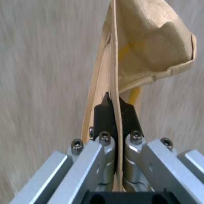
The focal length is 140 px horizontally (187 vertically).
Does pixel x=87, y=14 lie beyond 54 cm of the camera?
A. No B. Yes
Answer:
A
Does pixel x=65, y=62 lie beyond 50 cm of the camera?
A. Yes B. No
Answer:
B
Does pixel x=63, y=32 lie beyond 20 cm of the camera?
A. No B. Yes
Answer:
B
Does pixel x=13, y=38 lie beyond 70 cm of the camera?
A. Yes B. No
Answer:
B
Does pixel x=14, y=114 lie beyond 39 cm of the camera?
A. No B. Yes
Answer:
A
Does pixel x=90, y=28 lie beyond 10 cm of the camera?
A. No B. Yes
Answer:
B
